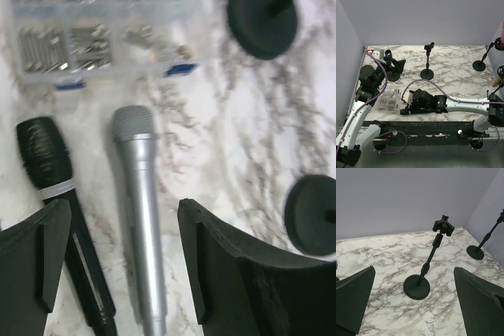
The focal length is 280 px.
Prompt: find the forward offset of the silver microphone at (140, 203) from the fingertips along the gripper's pointing direction
[centimetres]
Response: 6.7 cm from the fingertips.

Prompt: How far sideways must you move the gripper to be aligned with the silver microphone at (140, 203), in centimetres?
Response: Just about 1.1 cm right.

